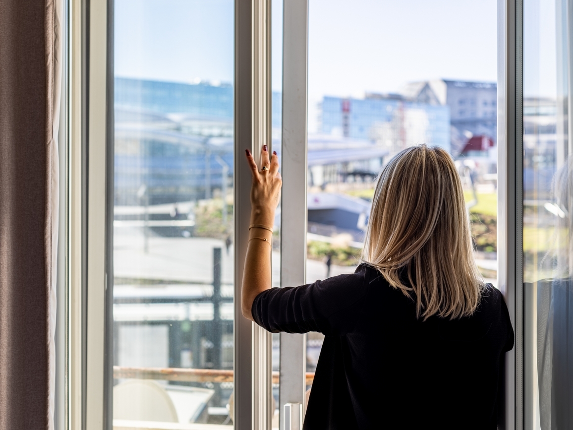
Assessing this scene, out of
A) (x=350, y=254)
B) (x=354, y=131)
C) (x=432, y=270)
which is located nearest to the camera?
(x=432, y=270)

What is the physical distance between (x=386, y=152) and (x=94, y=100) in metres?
1.33

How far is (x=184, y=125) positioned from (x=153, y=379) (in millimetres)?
697

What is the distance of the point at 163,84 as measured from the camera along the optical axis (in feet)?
3.99

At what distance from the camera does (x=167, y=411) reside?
49.2 inches

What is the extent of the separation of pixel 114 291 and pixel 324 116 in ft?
4.21

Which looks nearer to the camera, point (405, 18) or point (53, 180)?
point (53, 180)

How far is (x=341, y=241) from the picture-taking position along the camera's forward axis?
8.30 feet

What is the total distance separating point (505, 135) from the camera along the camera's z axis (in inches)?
41.7

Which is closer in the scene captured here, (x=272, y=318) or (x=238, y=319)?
(x=272, y=318)

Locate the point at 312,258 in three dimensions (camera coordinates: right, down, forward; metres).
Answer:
(0.10, 0.16, 1.67)

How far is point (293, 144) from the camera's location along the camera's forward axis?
3.70ft

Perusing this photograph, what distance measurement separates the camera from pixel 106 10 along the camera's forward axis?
124 cm

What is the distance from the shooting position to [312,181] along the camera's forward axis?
71.8 inches

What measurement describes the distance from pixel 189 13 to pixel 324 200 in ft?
3.85

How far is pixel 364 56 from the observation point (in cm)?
184

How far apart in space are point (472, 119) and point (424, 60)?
628 mm

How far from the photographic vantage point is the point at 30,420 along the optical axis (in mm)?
1096

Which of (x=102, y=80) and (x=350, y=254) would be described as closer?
(x=102, y=80)

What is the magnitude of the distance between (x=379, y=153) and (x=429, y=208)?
1.21 m

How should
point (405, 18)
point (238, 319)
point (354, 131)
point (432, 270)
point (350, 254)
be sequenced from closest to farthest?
point (432, 270), point (238, 319), point (405, 18), point (354, 131), point (350, 254)

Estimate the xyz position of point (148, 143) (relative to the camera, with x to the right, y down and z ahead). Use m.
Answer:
(-0.37, -0.19, 1.23)

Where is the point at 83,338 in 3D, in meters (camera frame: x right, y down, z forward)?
(-0.56, 0.34, 1.25)
